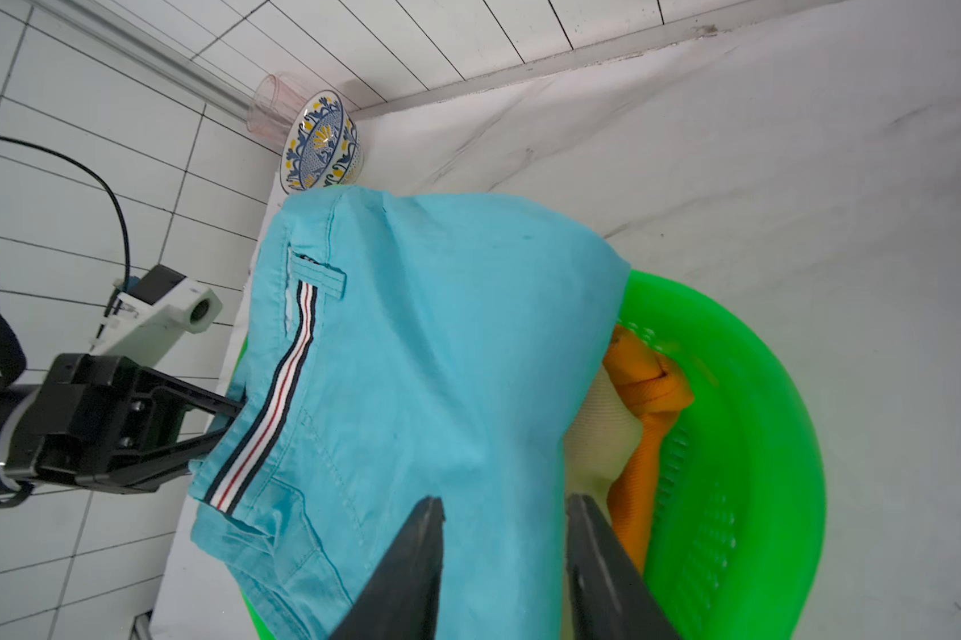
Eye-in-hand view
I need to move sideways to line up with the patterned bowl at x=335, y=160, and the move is 0.194 m left.
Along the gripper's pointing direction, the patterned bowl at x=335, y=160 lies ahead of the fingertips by 0.374 m.
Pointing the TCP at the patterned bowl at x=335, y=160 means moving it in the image up.
